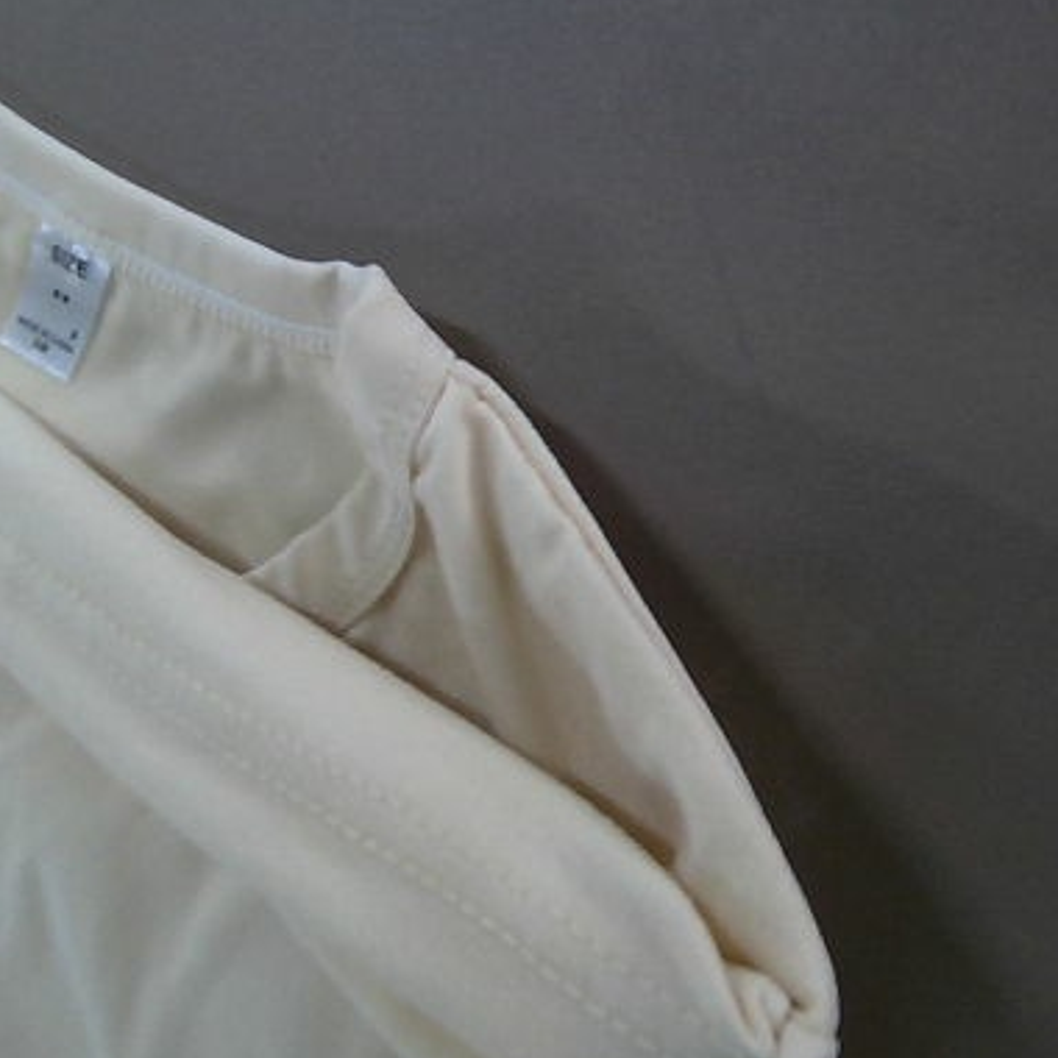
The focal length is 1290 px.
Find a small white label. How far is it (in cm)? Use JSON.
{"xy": [48, 327], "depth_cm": 25.5}
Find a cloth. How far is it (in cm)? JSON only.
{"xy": [254, 772], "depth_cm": 20.3}
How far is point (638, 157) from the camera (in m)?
0.21
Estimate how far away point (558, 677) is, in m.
0.20
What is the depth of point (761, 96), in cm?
20.2
